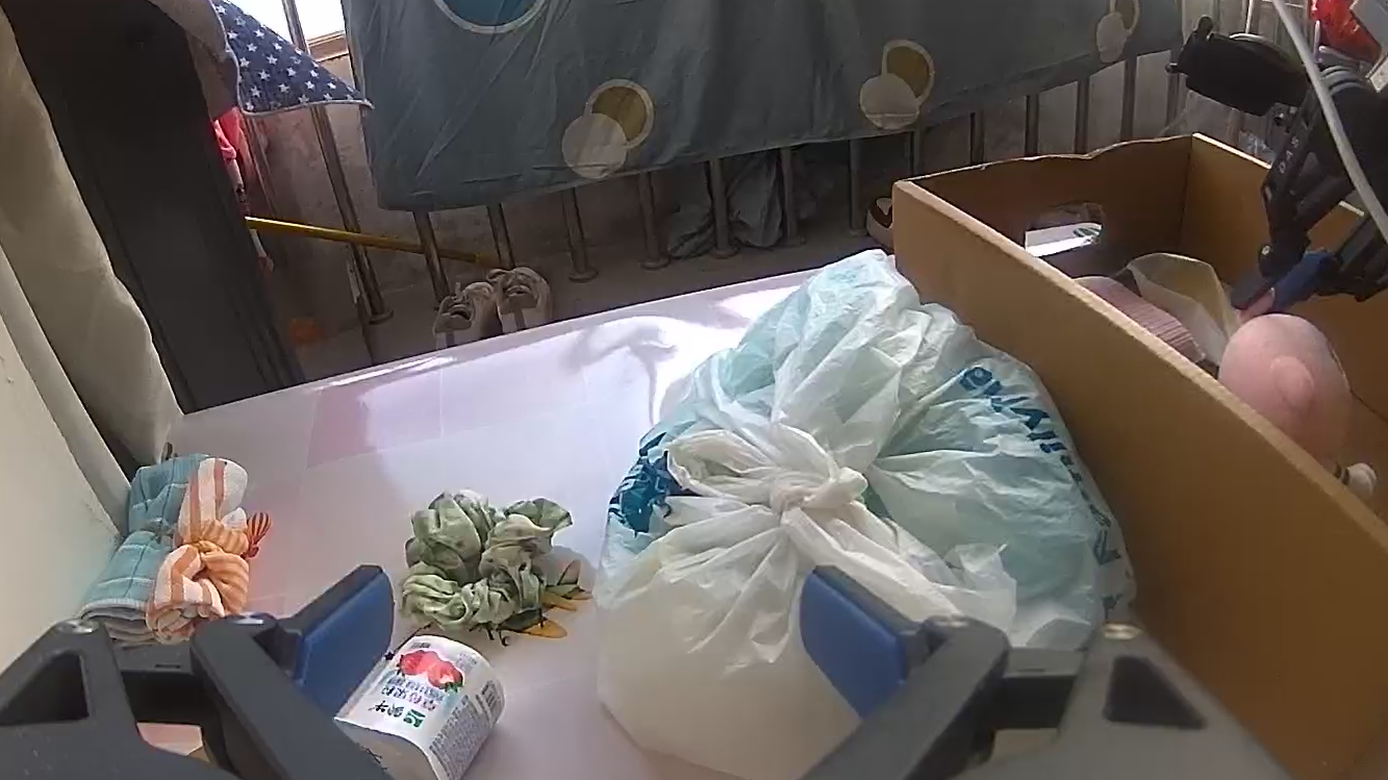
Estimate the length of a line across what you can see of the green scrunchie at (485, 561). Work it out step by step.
Real size: about 8.9 cm
Edges: (406, 560), (579, 573)
Apparent size = sqrt((579 - 406)^2 + (573 - 560)^2) = 173 px
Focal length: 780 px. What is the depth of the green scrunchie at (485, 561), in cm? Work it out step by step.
Distance from the camera = focal length * real size / apparent size = 780 * 8.9 / 173 = 40.1 cm
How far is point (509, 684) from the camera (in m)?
0.34
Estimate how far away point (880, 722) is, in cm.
7.2
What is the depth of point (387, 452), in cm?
50.8
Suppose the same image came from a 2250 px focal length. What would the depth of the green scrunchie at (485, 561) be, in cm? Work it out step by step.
Distance from the camera = focal length * real size / apparent size = 2250 * 8.9 / 173 = 115.8 cm
